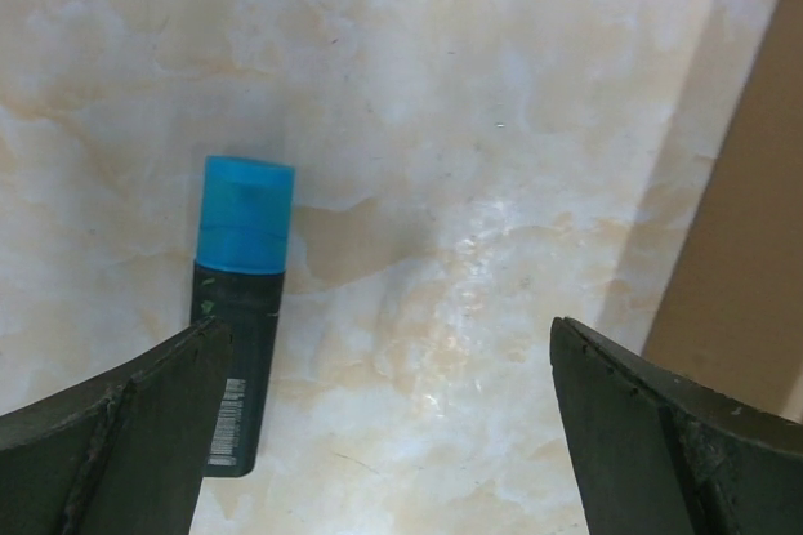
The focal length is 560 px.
Pushing the marker at pixel column 240, row 263 from its left side in the image, would it travel toward the middle or the edge of the photo?
A) the edge
B) the middle
B

From the camera's view, to sweep the blue cap at pixel column 248, row 183 away from the gripper, do you sweep to the left?
A) no
B) yes
B

